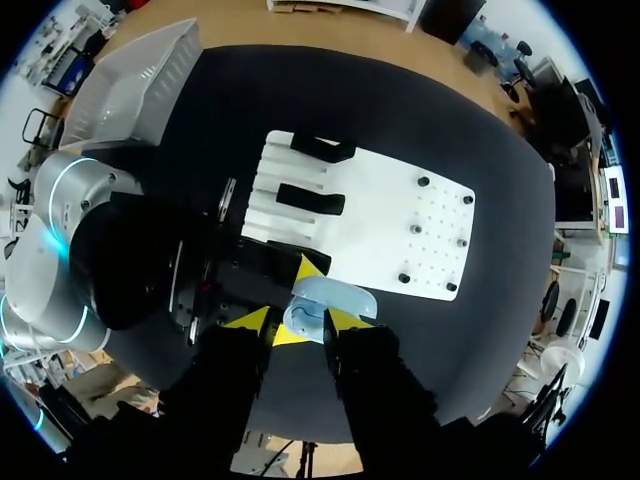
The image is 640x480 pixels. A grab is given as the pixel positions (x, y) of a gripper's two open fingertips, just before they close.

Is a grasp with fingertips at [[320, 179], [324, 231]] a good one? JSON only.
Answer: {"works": true}

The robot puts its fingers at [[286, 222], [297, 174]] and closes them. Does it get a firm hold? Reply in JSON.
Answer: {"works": true}

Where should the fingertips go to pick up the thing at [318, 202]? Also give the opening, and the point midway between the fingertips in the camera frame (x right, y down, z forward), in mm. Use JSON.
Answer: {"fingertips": [[305, 221], [313, 183]], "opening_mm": 43, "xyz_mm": [3, -34, 228]}

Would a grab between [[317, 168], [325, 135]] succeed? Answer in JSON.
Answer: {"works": true}

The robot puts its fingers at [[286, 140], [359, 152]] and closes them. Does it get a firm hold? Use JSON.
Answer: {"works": true}

